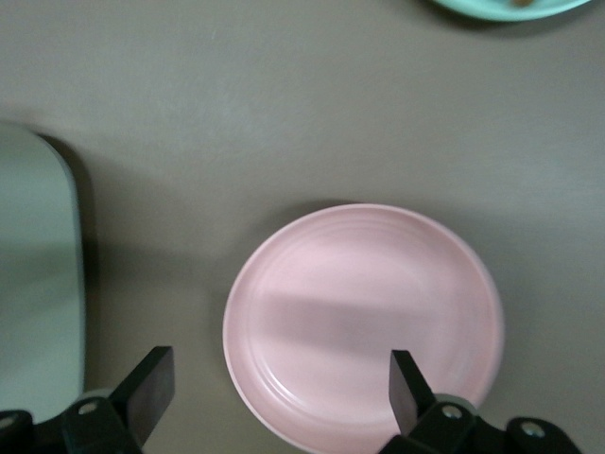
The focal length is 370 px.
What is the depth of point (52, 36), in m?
0.252
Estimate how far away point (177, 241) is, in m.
0.275
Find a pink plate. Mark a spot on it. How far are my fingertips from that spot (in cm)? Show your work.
Where the fingertips would meet: pixel (282, 369), depth ≈ 16.4 cm
Pink plate: pixel (355, 283), depth ≈ 27.5 cm
Ahead = object depth − fingertip depth = 27.5 − 16.4 = 11.1 cm
Right of the fingertips ≈ 4.8 cm
Down from the fingertips ≈ -2.3 cm
Total distance = √(ahead² + right² + down²) = √(11.1² + 4.8² + (-2.3)²) = 12.3 cm
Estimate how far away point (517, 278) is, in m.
0.274
